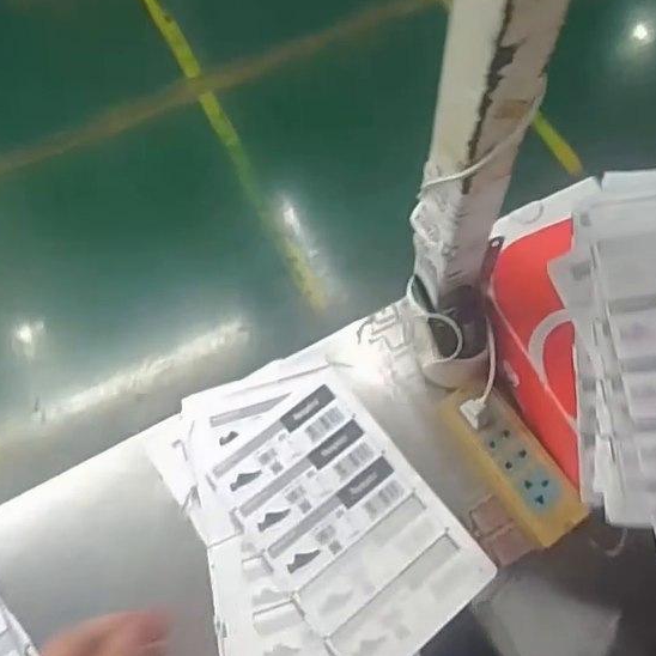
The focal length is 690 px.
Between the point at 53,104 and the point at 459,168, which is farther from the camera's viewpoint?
the point at 53,104

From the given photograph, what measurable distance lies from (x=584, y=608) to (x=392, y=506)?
1.836 feet

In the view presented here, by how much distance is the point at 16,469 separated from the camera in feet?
2.28

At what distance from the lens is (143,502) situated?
650 mm

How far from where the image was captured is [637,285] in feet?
1.57

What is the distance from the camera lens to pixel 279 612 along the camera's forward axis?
0.60 m

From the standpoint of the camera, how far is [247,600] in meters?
0.61

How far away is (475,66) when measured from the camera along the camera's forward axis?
34.2 centimetres

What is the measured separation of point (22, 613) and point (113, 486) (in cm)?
11.7

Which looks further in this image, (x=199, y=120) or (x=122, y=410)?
(x=199, y=120)

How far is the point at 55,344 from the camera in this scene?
75.0 cm

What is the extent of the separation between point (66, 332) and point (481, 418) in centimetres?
43.7

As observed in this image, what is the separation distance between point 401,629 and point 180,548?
0.657 ft

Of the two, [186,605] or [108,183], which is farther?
[108,183]

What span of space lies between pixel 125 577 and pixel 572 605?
2.228 feet

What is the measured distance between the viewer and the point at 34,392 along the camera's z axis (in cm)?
73.1

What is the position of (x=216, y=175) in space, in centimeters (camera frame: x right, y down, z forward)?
(-13.0, -18.3, 82.6)

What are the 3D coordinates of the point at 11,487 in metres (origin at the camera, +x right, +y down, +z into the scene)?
(-0.288, 0.144, 0.686)

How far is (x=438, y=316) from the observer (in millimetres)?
589

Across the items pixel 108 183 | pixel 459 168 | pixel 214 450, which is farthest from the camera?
pixel 108 183

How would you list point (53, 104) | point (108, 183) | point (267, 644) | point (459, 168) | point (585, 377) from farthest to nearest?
point (53, 104) > point (108, 183) > point (267, 644) > point (585, 377) > point (459, 168)

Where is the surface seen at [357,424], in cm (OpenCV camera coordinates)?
(3.0, 8.7, 65.1)

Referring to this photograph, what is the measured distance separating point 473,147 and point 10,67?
1.01 meters
